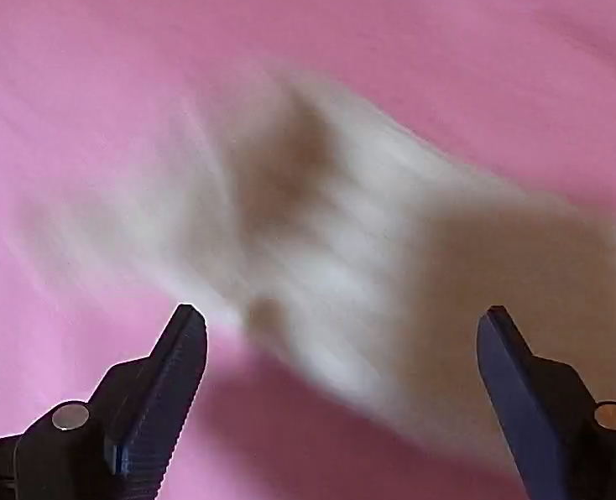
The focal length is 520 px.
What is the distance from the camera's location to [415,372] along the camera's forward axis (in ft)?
0.577

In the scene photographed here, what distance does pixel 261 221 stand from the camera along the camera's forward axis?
19.6 centimetres

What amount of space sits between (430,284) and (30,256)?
0.506 ft

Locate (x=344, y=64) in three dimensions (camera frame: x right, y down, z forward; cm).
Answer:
(1.7, -9.0, 24.1)

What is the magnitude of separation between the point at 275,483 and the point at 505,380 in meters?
0.092

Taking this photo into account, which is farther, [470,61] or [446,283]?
[470,61]

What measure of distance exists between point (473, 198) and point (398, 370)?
7.9 cm

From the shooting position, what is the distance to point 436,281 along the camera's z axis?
19.0 centimetres

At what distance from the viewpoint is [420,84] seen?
0.239 m

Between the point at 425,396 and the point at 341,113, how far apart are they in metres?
0.122

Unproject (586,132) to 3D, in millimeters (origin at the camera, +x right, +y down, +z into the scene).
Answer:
(144, -58, 236)

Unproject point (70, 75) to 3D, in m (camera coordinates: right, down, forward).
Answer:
(-0.116, -0.081, 0.223)

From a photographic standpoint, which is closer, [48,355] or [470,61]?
[48,355]

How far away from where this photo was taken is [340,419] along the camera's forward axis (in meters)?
0.168

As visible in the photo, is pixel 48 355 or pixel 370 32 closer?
pixel 48 355

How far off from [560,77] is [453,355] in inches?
6.95

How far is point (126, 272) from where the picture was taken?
0.184 metres

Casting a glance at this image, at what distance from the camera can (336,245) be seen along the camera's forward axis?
0.639ft

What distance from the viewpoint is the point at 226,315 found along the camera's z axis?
181 millimetres

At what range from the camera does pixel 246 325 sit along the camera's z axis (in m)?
0.180

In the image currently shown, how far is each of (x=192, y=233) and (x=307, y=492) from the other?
0.101m
